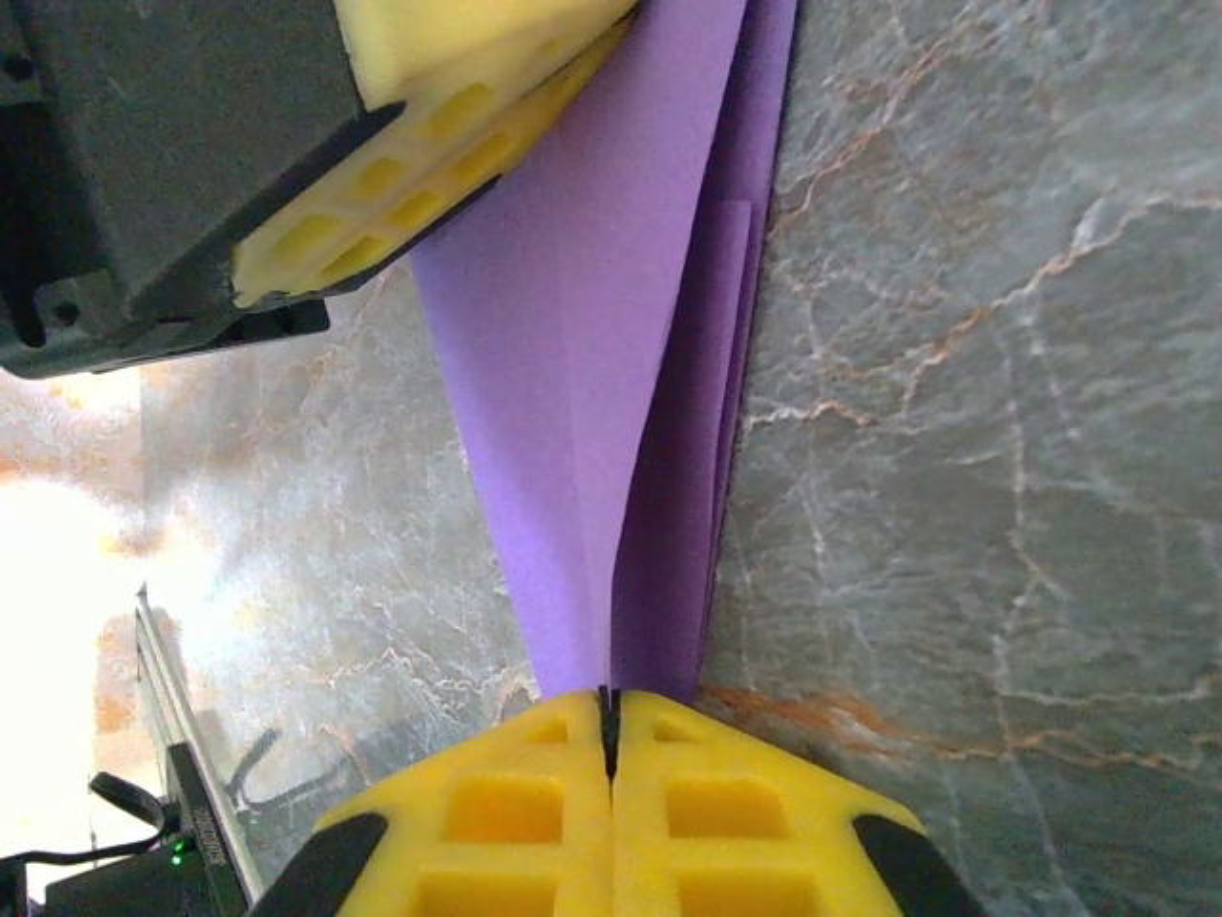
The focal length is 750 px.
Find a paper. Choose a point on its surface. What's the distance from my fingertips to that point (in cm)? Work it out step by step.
Where the fingertips would meet: at (621, 733), depth ≈ 9.3 cm
Paper: at (548, 285), depth ≈ 11.0 cm
Forward = object depth − fingertip depth = 11.0 − 9.3 = 1.7 cm
Right of the fingertips ≈ -1.1 cm
Down from the fingertips ≈ -6.0 cm
Total distance = √(forward² + right² + down²) = √(1.7² + (-1.1)² + (-6.0)²) = 6.3 cm
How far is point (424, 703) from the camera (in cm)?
15.8
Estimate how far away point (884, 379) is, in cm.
7.0
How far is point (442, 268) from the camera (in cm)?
13.3
